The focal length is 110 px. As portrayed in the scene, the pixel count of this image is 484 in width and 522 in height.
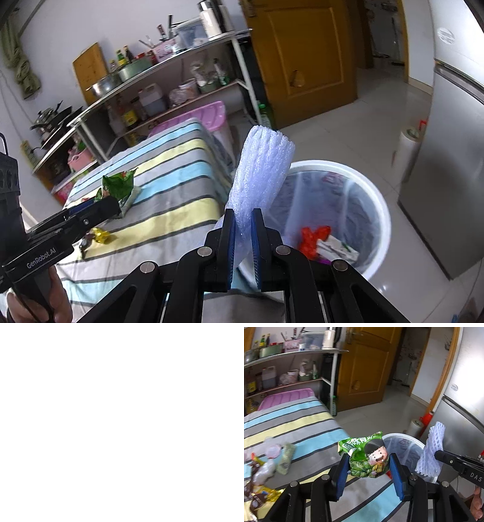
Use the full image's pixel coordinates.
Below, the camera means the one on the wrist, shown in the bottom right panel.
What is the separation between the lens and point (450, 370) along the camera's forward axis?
31.48 inches

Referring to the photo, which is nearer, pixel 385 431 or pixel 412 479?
pixel 412 479

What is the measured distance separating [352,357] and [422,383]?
6.114 feet

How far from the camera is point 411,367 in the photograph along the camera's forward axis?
320.1 centimetres

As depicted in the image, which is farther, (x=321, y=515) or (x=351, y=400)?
(x=351, y=400)

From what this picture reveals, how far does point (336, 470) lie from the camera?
8.0 cm

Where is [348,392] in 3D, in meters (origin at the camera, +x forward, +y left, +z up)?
(1.245, 0.186, 0.371)

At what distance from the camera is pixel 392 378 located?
2853 millimetres

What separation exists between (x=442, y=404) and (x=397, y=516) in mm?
717

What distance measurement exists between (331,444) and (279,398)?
885 millimetres

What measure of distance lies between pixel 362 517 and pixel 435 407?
1303 mm

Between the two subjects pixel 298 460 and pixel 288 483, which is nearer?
pixel 288 483

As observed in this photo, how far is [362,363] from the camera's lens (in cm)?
112.4

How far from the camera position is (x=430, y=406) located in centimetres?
113.4

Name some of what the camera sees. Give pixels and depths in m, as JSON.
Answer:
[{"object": "green snack bag", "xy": [367, 456], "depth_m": 0.109}, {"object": "striped table", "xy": [302, 419], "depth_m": 0.320}]

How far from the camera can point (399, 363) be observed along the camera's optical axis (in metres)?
2.81

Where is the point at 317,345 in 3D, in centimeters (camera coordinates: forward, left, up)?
(77.2, 45.3, 74.7)

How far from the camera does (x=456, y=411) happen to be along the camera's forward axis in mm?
517
